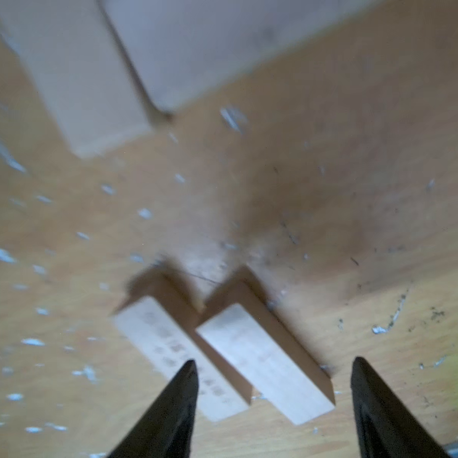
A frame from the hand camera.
Question: What's the remaining forward stroke to the plain plank located at (266, 368)? (Unit: meters)
Answer: 0.011

Question: Is the inscribed plank located at (167, 349) within 0.03 m of the gripper's line of approach?
Answer: no

